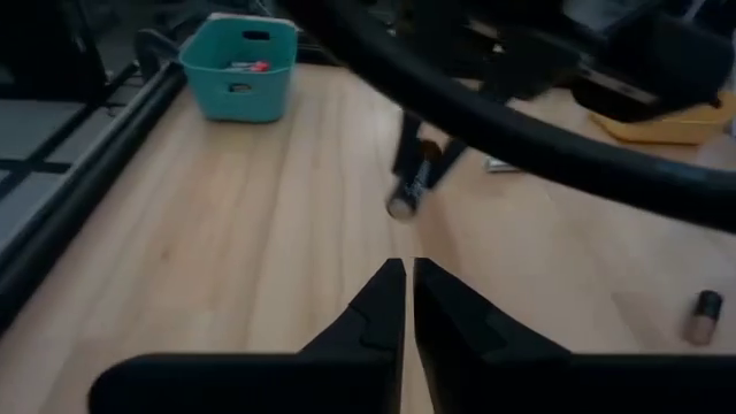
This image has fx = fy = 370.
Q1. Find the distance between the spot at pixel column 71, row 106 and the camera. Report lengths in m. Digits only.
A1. 1.869

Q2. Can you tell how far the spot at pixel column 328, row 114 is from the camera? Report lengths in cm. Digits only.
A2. 42.3

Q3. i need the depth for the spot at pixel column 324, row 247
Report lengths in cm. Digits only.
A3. 27.7

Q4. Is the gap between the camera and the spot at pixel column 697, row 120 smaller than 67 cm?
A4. yes

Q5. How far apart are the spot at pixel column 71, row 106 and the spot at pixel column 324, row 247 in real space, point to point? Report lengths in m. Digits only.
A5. 2.245

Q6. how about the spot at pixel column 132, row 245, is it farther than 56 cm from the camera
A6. no

